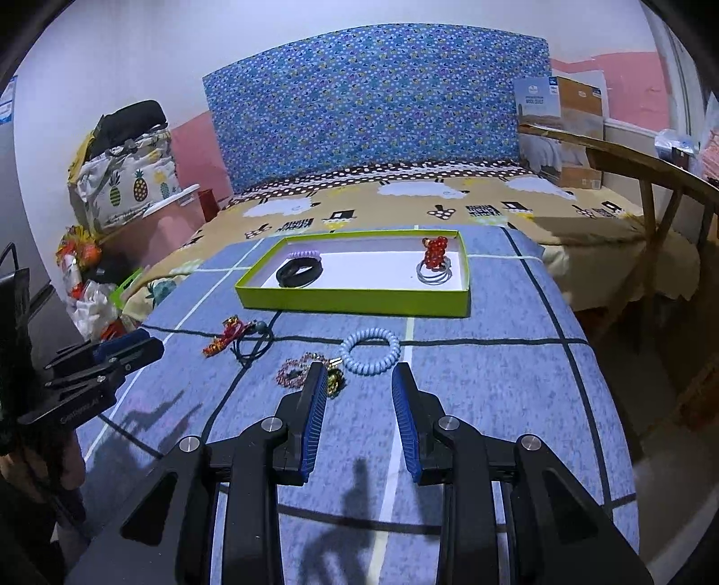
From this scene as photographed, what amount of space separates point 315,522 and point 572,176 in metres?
1.380

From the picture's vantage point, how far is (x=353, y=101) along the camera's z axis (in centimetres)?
113.1

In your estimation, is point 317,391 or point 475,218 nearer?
point 317,391

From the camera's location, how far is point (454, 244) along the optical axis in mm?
371

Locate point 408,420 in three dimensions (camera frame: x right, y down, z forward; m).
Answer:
(0.017, 0.039, 0.085)

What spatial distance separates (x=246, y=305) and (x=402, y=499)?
0.940ft

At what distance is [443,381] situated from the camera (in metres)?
0.209

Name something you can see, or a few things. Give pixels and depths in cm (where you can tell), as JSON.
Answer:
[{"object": "green-rimmed tray", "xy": [351, 302], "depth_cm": 28.9}, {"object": "pale blue coil bracelet", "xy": [371, 351]}, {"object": "pink bead bracelet", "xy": [295, 371]}]

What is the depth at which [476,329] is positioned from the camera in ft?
0.813

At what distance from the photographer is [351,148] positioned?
128.5cm

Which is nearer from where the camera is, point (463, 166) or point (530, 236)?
point (530, 236)

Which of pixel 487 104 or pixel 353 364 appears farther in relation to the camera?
pixel 487 104

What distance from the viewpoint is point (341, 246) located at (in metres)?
0.422

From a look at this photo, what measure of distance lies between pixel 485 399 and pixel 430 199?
2.559 ft

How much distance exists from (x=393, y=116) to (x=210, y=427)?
57.27 inches

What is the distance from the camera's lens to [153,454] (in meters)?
0.168

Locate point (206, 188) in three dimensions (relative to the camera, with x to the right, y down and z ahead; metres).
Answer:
(-0.947, -0.706, 1.438)

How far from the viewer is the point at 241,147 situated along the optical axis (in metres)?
1.299
